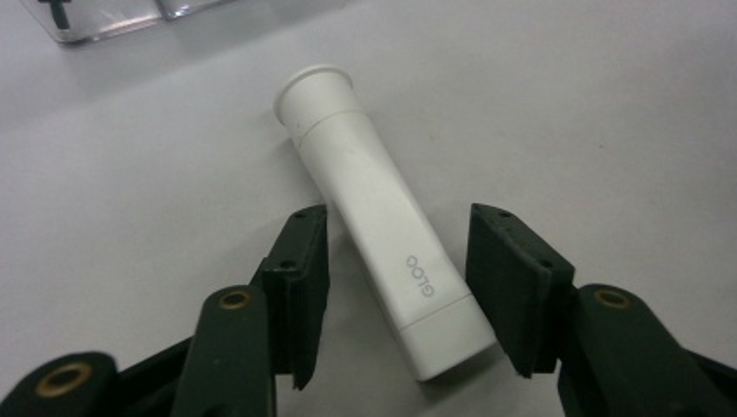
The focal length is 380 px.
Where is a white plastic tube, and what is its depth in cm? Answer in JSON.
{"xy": [440, 325], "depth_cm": 8.3}
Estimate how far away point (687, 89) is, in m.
0.146
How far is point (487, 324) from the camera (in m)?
0.082
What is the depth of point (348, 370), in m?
0.097
